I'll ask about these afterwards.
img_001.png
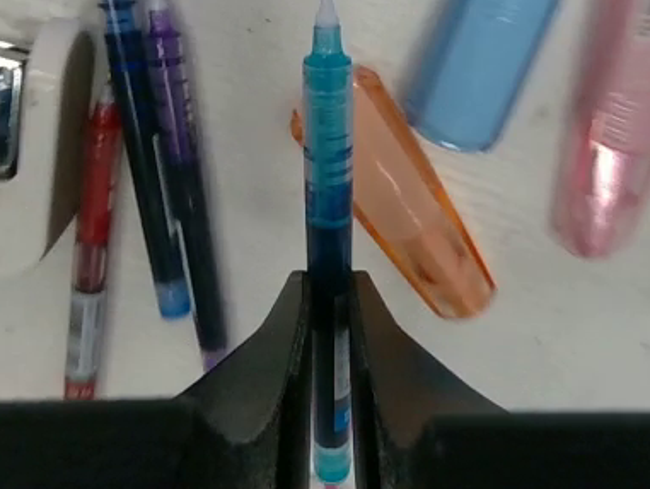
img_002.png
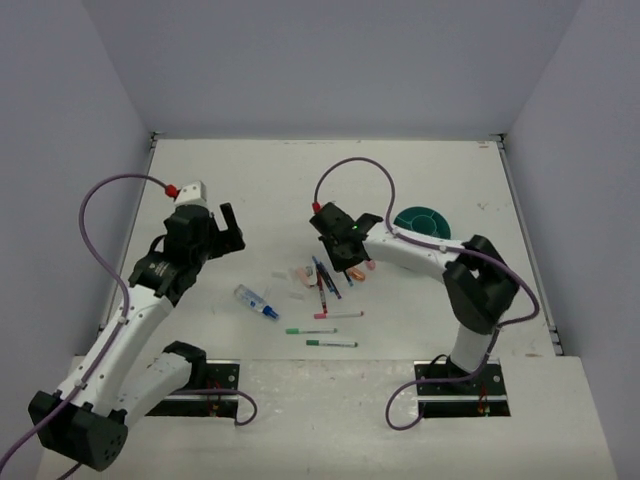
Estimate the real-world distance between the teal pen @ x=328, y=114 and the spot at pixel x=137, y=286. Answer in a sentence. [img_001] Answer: The straight-line distance between the teal pen @ x=328, y=114 and the spot at pixel x=137, y=286 is 11.0 centimetres.
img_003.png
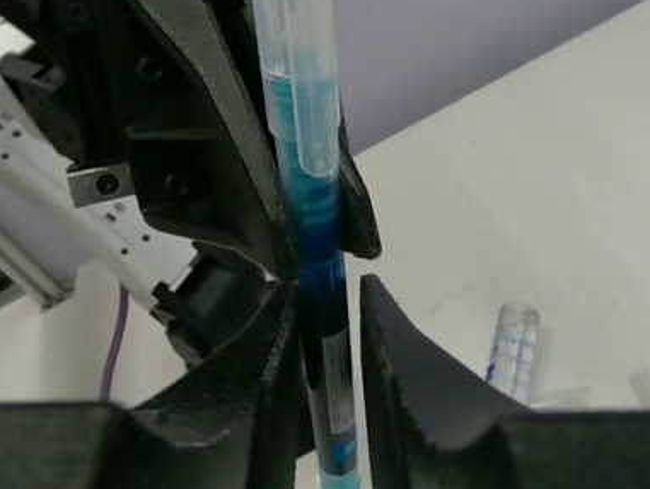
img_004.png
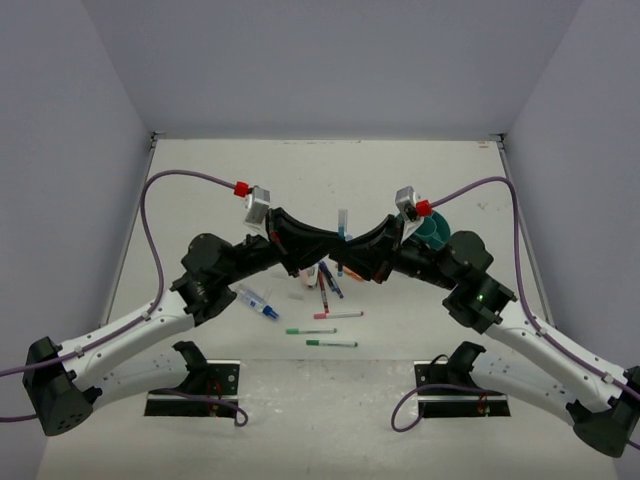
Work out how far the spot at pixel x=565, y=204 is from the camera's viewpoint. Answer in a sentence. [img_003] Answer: Measured from the camera, the spot at pixel x=565, y=204 is 59.8 centimetres away.
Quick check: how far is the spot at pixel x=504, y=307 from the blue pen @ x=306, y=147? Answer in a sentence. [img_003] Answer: The estimated distance from the blue pen @ x=306, y=147 to the spot at pixel x=504, y=307 is 44.7 centimetres.
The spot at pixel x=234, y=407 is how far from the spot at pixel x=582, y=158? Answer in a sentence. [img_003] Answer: distance from the spot at pixel x=582, y=158 to the spot at pixel x=234, y=407 is roughly 61.0 centimetres
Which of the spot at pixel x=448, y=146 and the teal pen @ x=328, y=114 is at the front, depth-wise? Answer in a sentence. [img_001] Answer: Between the spot at pixel x=448, y=146 and the teal pen @ x=328, y=114, the lens is nearest to the teal pen @ x=328, y=114.
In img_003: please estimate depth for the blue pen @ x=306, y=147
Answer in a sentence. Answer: The z-distance from the camera to the blue pen @ x=306, y=147 is 10.5 centimetres.
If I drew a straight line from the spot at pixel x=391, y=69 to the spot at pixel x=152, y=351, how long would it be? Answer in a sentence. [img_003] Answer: From the spot at pixel x=391, y=69 to the spot at pixel x=152, y=351 it is 41.2 centimetres.
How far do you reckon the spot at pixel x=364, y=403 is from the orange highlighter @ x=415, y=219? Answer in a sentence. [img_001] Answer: Taking depth into account, the spot at pixel x=364, y=403 and the orange highlighter @ x=415, y=219 are 10.7 centimetres apart.
